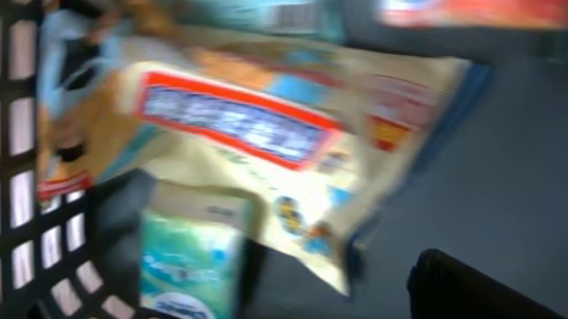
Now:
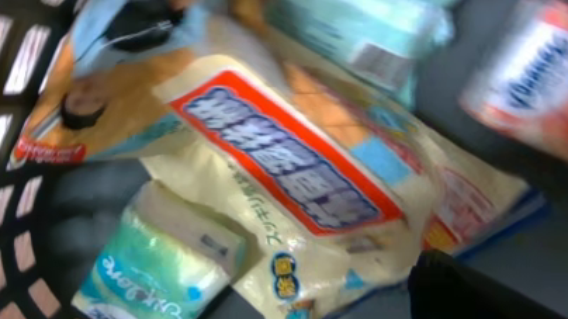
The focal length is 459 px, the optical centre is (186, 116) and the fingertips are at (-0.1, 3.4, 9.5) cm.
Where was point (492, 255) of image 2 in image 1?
[467, 128]
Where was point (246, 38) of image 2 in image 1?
[152, 43]
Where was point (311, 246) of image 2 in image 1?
[297, 182]
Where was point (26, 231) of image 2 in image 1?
[86, 261]
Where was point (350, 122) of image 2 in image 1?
[258, 71]
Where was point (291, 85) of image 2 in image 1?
[197, 62]
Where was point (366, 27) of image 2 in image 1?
out of view
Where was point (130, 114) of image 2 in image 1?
[110, 134]
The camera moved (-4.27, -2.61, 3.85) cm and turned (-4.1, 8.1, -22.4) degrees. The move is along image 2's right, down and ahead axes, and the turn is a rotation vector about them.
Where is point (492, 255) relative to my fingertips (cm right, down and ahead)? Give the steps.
In image 1: (467, 128)
Lens distortion: small
With the camera's turn undone = (467, 128) rotated by (4.1, -8.1, 22.4) degrees = (367, 183)
Shift in x = 367 - 492 = -125 px
Pixels from centre = 367 - 186 = 181 px
Depth = (focal length * move right - pixels from centre * move ahead) / shift = (459 * (-4.27) - 181 * 3.85) / (-125) = (-1959.93 - 696.85) / (-125) = -2656.78 / (-125) = 21.3 cm
Right of the camera ≈ 14.4 cm
Down from the camera ≈ 6.5 cm
From the fingertips = (right, down, depth) - fingertips = (14.4, 6.5, 21.3) - (-0.1, 3.4, 9.5) = (14.5, 3.1, 11.8) cm
Would closing now pinch that exact spot? no
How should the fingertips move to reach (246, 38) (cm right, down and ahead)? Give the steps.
In image 1: (152, 43)
Lens distortion: small
With the camera's turn undone = (152, 43) rotated by (4.1, -8.1, 22.4) degrees = (124, -12)
Shift in x = 124 - 246 = -122 px
Pixels from centre = 124 - 186 = -62 px
Depth = (focal length * move right - pixels from centre * move ahead) / shift = (459 * (-4.27) - (-62) * 3.85) / (-122) = (-1959.93 - (-238.7)) / (-122) = -1721.23 / (-122) = 14.1 cm
Right of the camera = (x - centre x) * depth / focal length = (246 - 186) * 14.1 / 459 = 1.8 cm
Down from the camera = (y - centre y) * depth / focal length = (38 - 116) * 14.1 / 459 = -2.4 cm
From the fingertips = (right, down, depth) - fingertips = (1.8, -2.4, 14.1) - (-0.1, 3.4, 9.5) = (1.9, -5.8, 4.6) cm
Would closing now pinch that exact spot? no
